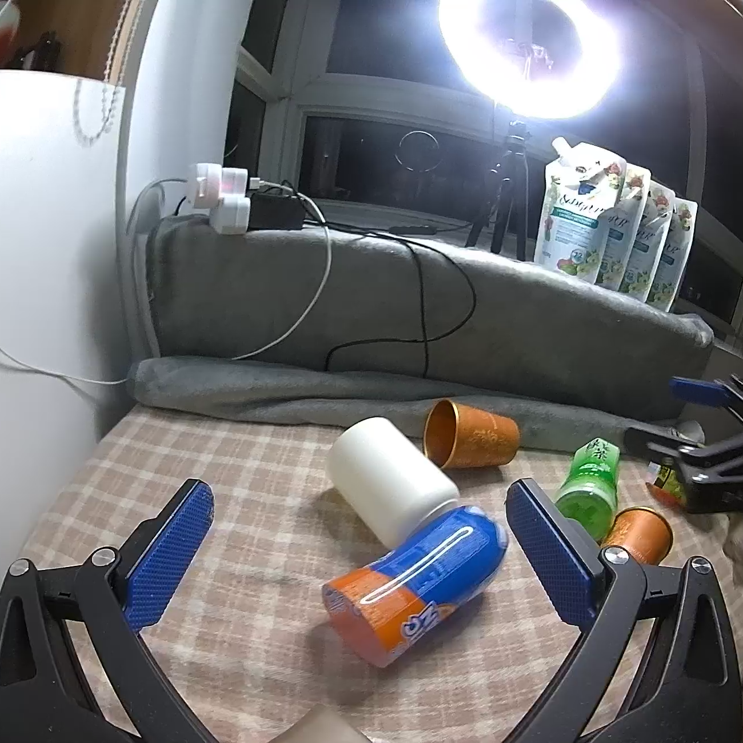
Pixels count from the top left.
> Setting something down next to the green bottle seen at column 587, row 496 but not between the white cylinder seen at column 378, row 470 and the green bottle seen at column 587, row 496, which side of the green bottle seen at column 587, row 496 should it go, right or left?
right
> To drag a cursor across this photo from the white cylinder seen at column 378, row 470 to the green bottle seen at column 587, row 496, which way would you move the mouse, right or left?
right
